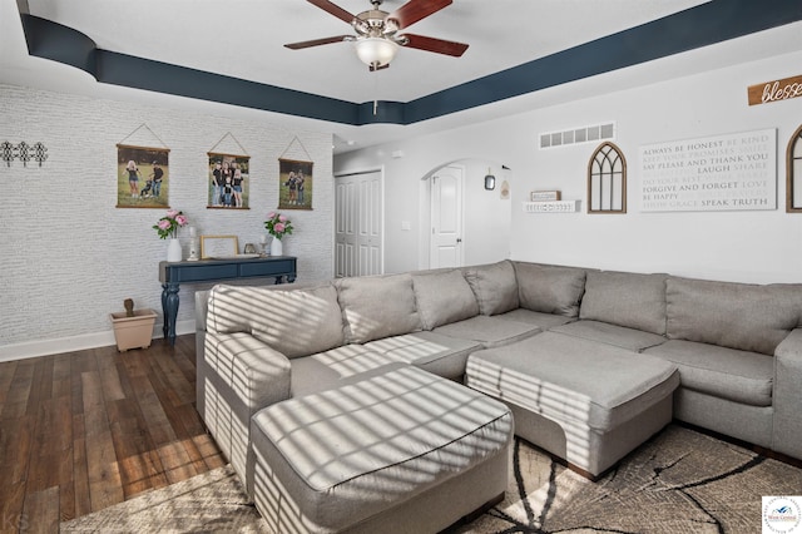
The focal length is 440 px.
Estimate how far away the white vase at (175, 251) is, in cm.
455.5
